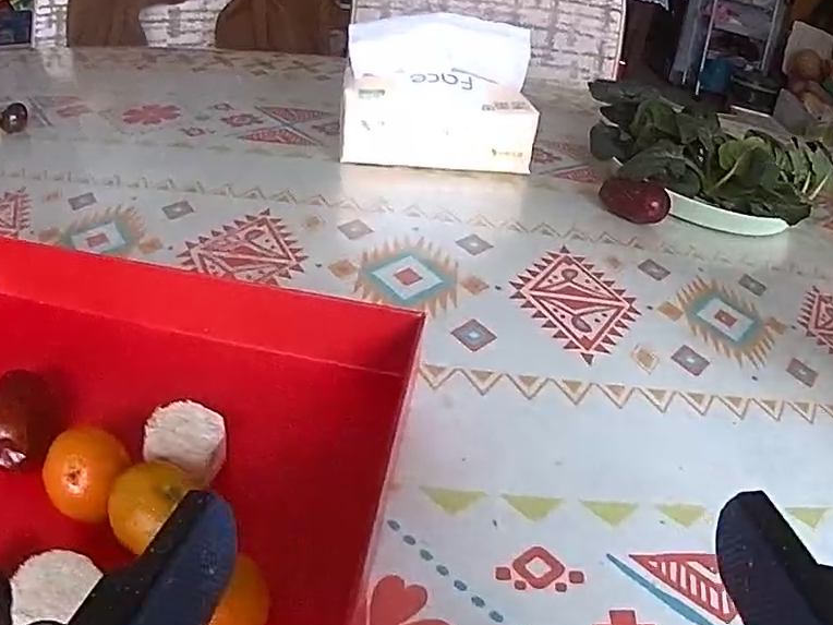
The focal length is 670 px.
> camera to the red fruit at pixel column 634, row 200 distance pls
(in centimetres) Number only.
45.1
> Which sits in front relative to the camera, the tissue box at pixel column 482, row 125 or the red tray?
red tray
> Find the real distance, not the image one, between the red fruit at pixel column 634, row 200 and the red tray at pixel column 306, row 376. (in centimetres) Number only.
26.9
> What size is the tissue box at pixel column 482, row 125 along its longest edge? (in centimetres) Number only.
14.0
